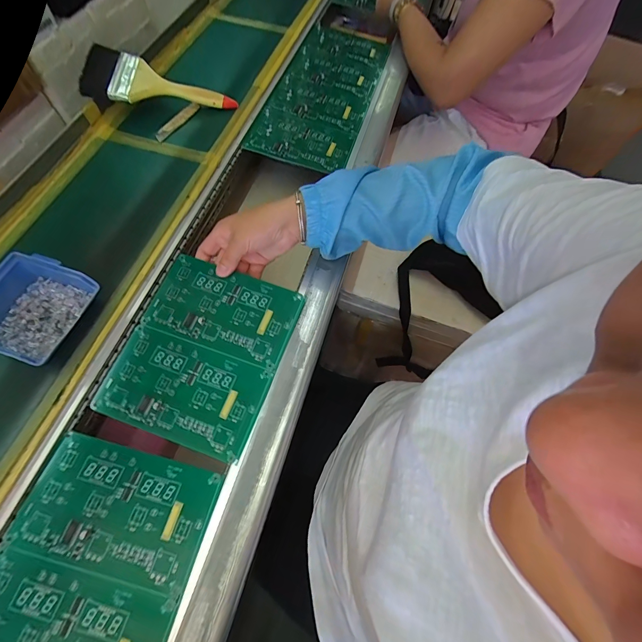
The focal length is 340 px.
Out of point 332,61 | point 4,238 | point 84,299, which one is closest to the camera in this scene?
point 84,299

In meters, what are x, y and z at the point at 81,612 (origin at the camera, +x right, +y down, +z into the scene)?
(-0.204, 0.248, 0.285)

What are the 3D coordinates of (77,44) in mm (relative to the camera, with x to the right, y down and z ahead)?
(-415, -470, 571)

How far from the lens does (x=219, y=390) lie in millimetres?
371

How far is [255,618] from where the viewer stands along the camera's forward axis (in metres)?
0.519

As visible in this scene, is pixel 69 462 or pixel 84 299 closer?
pixel 69 462

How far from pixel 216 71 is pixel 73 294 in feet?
2.785

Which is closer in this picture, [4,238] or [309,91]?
[4,238]

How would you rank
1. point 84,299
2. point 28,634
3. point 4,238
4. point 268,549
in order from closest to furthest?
point 28,634 → point 84,299 → point 4,238 → point 268,549

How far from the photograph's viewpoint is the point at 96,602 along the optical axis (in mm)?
289

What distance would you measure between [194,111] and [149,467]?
22.96 inches

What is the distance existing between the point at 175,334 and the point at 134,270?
111 millimetres

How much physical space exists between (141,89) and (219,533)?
672mm

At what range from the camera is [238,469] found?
0.339 metres

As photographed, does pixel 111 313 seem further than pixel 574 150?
No

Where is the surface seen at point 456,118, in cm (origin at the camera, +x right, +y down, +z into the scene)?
(39.3, -58.7, 97.4)

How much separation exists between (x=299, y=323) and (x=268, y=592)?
44.7 centimetres

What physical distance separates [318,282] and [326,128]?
372 mm

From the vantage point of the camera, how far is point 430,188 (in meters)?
0.396

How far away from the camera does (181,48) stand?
72.5 cm

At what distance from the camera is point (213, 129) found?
23.49 inches

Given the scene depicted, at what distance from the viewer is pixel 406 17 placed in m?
0.940

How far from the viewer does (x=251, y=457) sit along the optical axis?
342 mm
